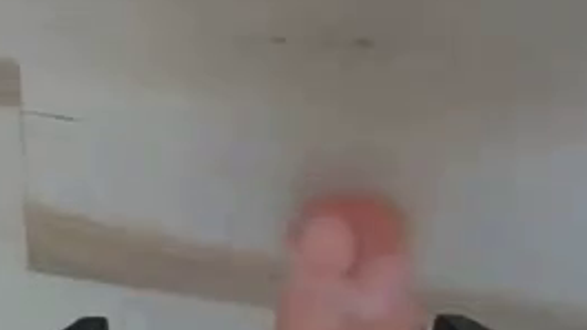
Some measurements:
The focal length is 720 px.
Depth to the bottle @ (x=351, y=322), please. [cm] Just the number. 10.4
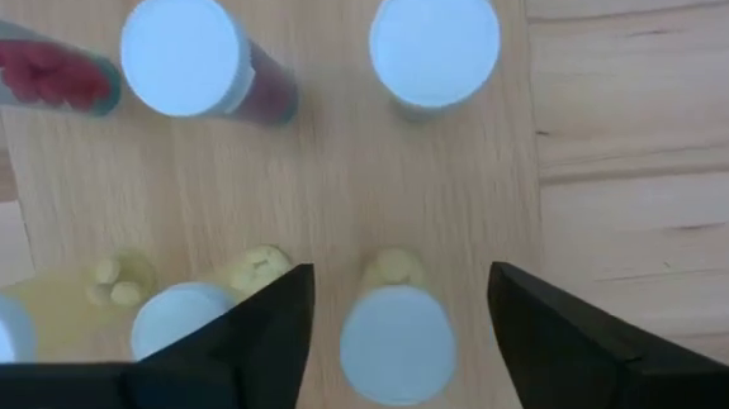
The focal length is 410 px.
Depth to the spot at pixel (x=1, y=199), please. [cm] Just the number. 21.3
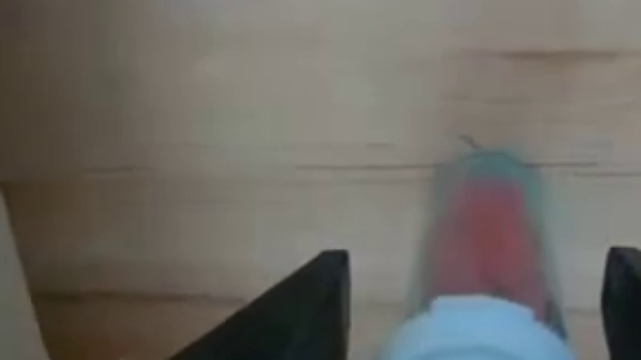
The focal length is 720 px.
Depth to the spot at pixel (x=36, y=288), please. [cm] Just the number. 17.0
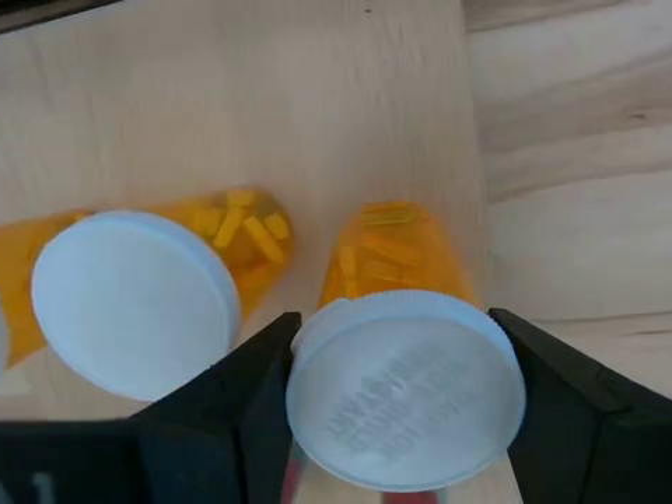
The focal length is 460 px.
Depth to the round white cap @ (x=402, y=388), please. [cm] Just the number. 7.8
